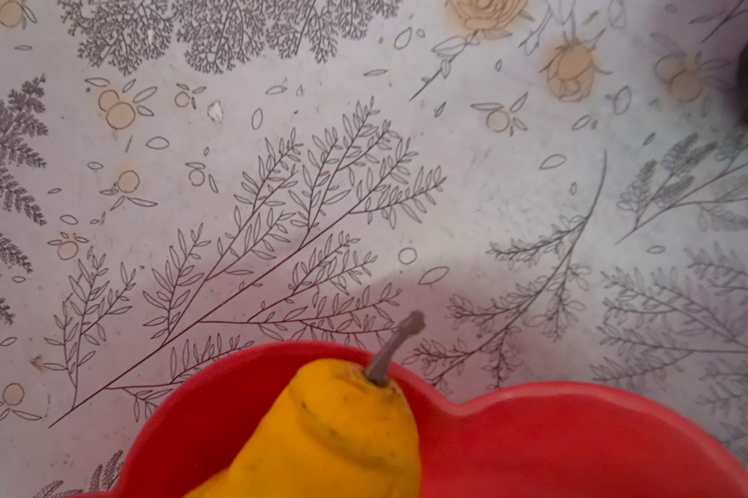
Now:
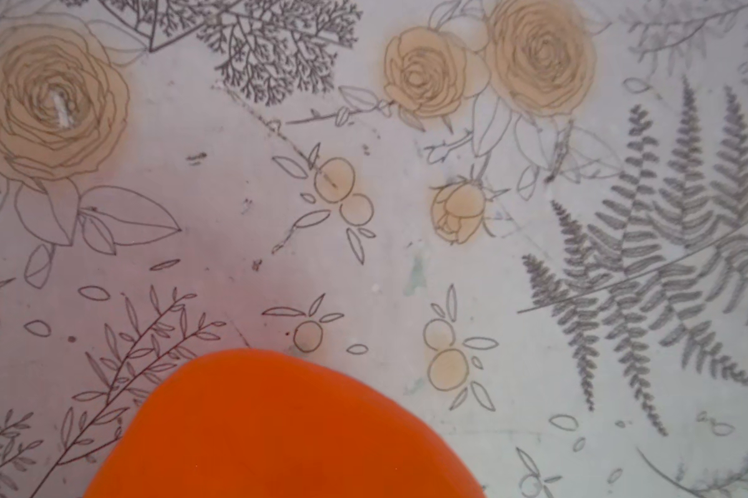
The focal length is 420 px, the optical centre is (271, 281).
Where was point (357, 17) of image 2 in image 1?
out of view
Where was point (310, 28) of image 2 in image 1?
out of view
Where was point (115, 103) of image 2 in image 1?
out of view
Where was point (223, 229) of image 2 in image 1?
out of view
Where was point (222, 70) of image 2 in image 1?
out of view
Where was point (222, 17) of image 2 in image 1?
out of view
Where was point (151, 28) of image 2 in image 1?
out of view
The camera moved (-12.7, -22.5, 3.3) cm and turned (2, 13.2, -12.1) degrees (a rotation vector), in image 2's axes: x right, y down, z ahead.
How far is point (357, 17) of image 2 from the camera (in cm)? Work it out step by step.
Same point in image 1: out of view, so can't triangulate
Depth by eye ≈ 11.9 cm
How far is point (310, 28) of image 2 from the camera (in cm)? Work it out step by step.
Same point in image 1: out of view, so can't triangulate
Depth by eye ≈ 11.7 cm
